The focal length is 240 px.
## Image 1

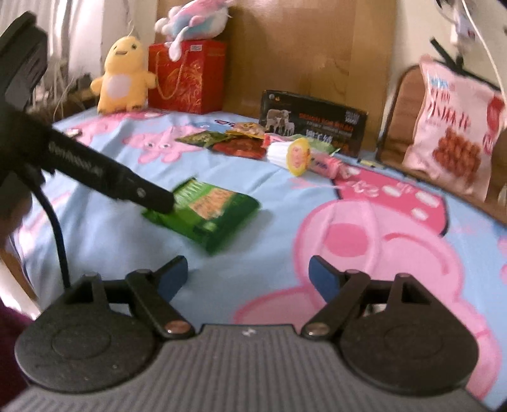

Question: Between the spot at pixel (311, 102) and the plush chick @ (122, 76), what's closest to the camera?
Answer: The spot at pixel (311, 102)

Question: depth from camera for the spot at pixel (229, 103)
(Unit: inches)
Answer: Around 23.9 inches

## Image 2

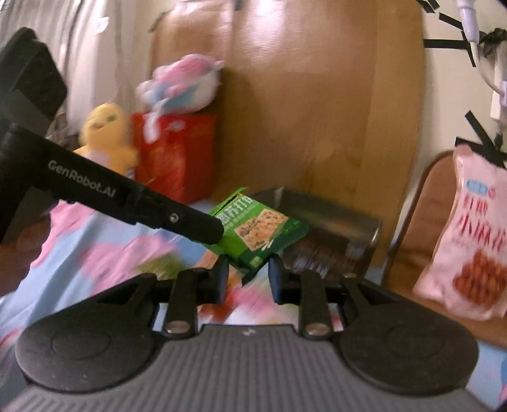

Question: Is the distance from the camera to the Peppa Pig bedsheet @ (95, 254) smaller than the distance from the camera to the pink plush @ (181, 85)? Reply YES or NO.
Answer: YES

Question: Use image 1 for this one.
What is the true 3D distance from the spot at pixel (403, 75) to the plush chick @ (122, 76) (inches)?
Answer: Around 26.1 inches

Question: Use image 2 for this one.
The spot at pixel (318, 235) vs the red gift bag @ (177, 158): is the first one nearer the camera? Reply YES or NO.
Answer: YES

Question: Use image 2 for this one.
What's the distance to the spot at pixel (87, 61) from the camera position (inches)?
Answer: Around 24.2 inches

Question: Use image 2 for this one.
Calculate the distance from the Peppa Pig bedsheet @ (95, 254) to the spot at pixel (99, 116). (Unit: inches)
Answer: Around 12.6 inches

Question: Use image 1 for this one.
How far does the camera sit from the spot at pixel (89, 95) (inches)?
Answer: Around 24.4 inches

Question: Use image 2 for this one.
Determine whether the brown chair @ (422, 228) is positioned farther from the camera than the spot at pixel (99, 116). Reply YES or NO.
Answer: NO

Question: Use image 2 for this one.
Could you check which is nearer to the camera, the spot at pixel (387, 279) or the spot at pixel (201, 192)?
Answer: The spot at pixel (387, 279)

